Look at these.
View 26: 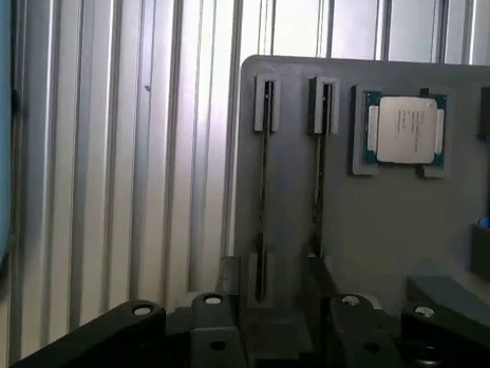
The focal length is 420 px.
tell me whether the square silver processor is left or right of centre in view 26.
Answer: right
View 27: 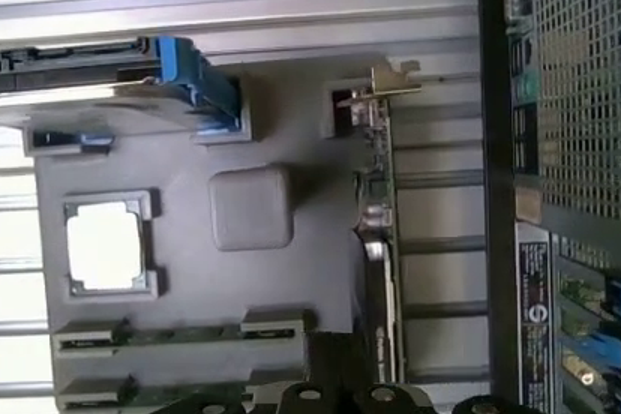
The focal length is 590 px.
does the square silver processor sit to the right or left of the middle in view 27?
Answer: left
